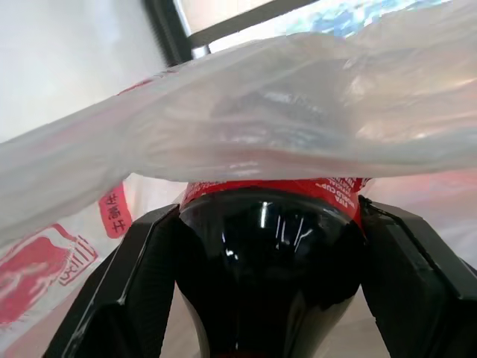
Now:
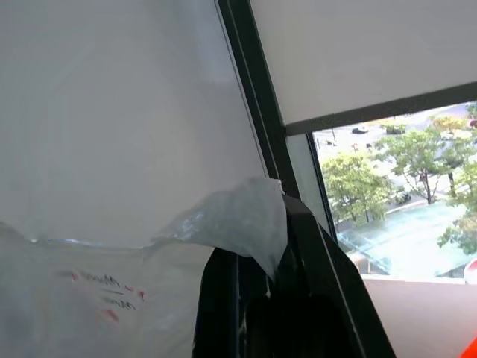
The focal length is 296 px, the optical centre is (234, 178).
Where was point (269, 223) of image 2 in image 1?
moved
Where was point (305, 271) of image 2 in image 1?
on the gripper
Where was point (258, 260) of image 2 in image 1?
moved
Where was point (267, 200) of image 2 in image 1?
moved
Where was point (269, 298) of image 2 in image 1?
moved
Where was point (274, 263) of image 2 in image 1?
moved
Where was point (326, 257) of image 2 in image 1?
on the gripper
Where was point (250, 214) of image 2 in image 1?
moved
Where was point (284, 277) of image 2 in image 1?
on the gripper
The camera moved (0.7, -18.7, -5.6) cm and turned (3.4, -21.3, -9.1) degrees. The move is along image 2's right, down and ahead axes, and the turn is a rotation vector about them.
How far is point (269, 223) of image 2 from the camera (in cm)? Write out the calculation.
Match in image 1: it moved, so can't triangulate
Estimated depth ~ 6.9 cm
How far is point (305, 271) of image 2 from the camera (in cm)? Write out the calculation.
Match in image 1: it moves with the camera, so can't triangulate
Estimated depth ~ 6.1 cm
